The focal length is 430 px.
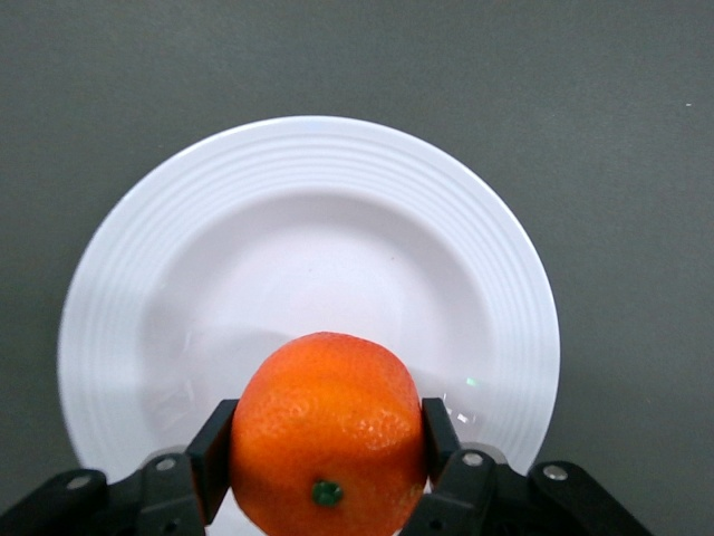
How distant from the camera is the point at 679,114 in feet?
0.734

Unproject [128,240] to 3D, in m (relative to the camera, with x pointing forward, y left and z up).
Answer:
(0.183, 0.099, 0.014)

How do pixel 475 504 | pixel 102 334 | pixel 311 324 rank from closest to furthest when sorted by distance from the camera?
pixel 475 504, pixel 102 334, pixel 311 324

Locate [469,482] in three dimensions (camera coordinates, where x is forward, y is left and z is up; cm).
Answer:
(10.3, -2.6, -5.0)

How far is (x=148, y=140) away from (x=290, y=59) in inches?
3.10

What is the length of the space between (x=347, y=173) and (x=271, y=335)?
89 millimetres

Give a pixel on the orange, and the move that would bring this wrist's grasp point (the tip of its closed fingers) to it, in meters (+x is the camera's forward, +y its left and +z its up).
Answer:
(327, 436), offset (-0.044, -0.001, 0.017)

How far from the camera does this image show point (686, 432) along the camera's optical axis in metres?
0.246

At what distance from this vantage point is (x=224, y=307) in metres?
0.210

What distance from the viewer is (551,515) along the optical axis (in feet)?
0.318

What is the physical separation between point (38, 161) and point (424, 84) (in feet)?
0.622

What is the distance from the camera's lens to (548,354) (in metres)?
0.209

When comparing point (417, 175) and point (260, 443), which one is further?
point (417, 175)

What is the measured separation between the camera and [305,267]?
213 millimetres

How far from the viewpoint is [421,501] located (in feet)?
0.293

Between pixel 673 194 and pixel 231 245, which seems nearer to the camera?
pixel 231 245

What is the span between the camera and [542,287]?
20.2 centimetres

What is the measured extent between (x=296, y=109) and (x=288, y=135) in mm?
37
